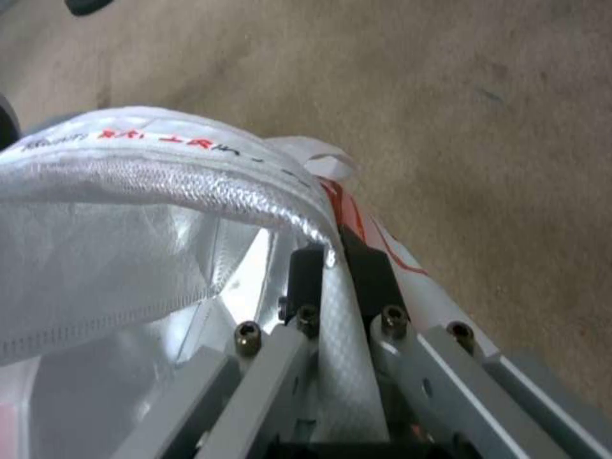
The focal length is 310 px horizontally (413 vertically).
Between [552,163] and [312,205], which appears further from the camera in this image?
[552,163]

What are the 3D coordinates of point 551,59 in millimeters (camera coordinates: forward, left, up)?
(583, -468, 249)

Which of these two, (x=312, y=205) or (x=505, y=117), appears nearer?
(x=312, y=205)

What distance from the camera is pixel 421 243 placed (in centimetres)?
50.4

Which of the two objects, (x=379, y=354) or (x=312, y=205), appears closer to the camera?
(x=379, y=354)

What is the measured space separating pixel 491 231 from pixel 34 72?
1.613 m

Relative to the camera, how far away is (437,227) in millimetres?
507

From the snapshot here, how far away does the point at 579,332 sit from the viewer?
399mm

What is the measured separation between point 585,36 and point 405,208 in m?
0.438

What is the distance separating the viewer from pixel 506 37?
2.072 feet

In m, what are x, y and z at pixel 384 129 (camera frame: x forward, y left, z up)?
(0.622, -0.158, 0.157)

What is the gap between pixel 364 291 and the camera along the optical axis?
0.108 metres

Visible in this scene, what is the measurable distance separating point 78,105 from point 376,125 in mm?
982

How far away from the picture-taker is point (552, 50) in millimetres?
589

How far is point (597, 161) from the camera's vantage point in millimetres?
486

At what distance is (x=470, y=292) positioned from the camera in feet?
1.490

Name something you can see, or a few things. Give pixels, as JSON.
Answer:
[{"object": "bag", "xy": [159, 184]}]

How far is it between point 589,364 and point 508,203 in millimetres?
196
